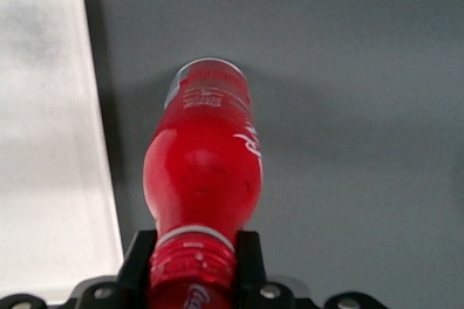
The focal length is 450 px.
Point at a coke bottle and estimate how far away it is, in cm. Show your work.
Position in the image: (204, 173)
Edge pixels: (147, 203), (257, 203)
Size in the image = 257 - 147 = 110 px
True size ≈ 4.1 cm
Distance = focal length × true size / size in the image = 450 × 4.1 / 110 = 16.8 cm
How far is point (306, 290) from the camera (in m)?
0.35
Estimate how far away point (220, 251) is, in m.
0.13
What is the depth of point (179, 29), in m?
0.28
